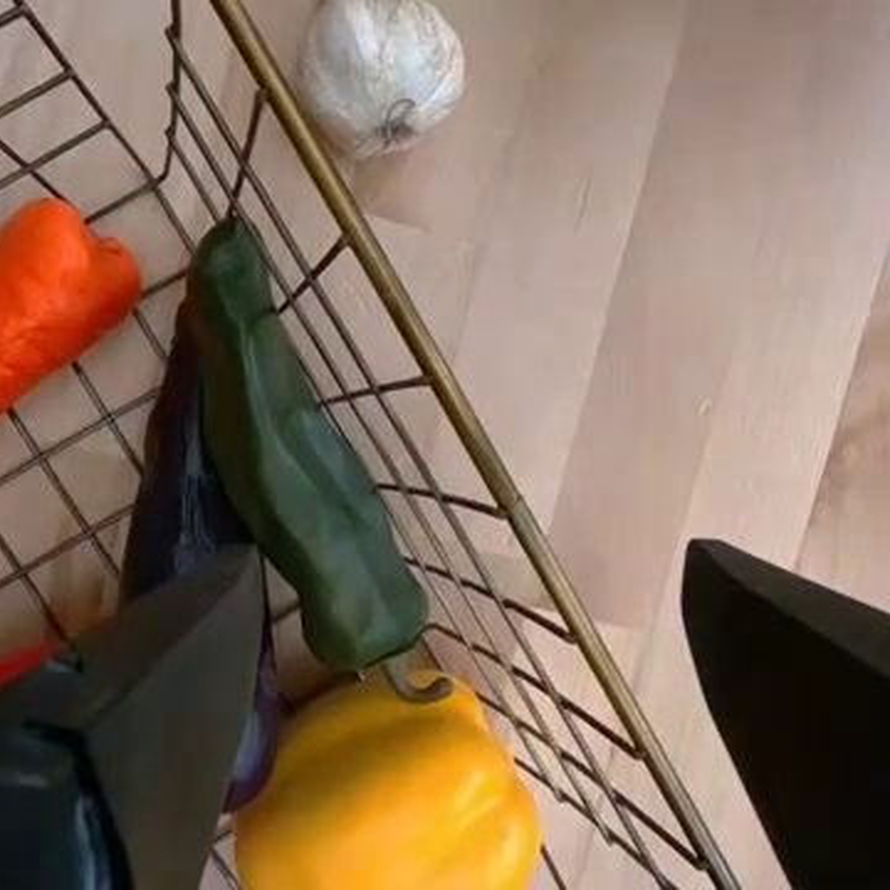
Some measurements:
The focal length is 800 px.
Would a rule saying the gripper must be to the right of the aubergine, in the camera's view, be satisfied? Yes.
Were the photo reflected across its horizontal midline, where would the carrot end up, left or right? Left.
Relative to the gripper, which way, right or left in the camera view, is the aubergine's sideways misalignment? Left.
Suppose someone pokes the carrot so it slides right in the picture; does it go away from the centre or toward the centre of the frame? Toward the centre.
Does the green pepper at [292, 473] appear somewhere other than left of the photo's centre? No.
